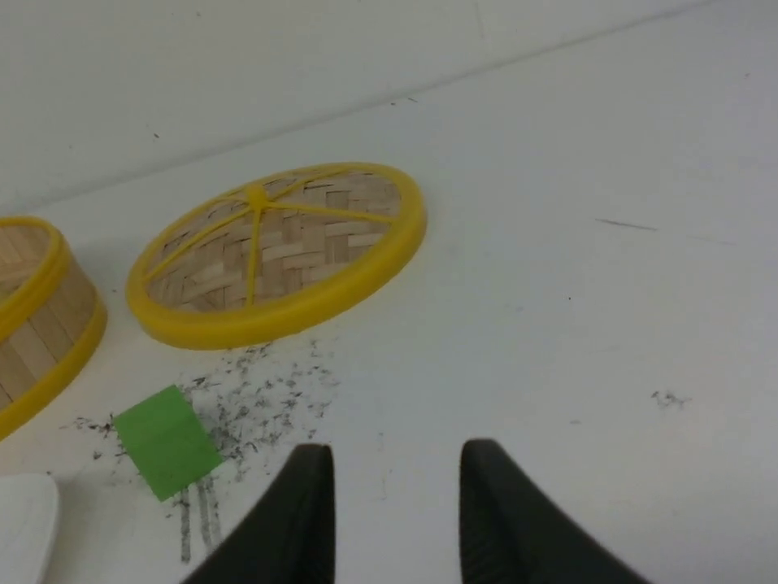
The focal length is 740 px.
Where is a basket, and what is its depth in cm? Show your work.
Position in the image: (288, 249)
Edge pixels: (133, 313), (420, 198)
Span in the image = sqrt((420 - 133)^2 + (313 - 198)^2) = 309 px
Actual span ≈ 20.9 cm
Distance = focal length * actual span / span in the image = 740 * 20.9 / 309 = 50.1 cm
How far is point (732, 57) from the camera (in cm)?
60.2
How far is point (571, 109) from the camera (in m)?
0.605
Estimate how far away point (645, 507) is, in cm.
28.0
